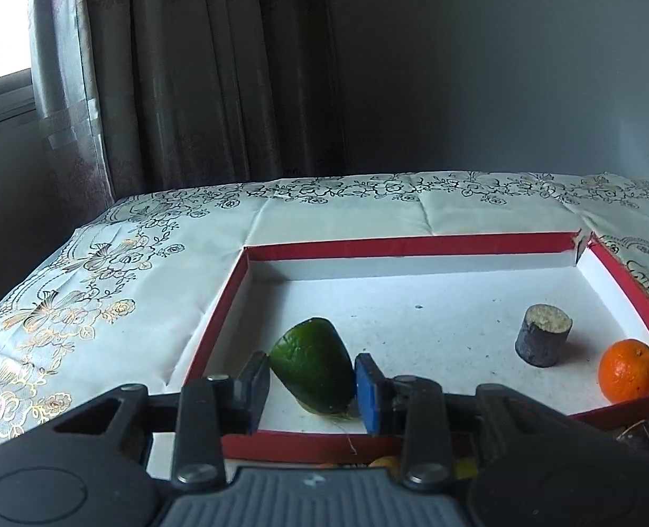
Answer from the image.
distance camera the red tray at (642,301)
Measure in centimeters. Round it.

about 22 cm

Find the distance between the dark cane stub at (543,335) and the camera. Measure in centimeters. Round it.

about 21 cm

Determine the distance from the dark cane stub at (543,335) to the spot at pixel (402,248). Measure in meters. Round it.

about 0.14 m

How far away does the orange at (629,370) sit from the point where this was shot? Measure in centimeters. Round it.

about 17 cm

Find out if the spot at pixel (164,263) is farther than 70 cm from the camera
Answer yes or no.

no

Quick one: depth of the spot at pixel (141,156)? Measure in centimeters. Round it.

about 66 cm

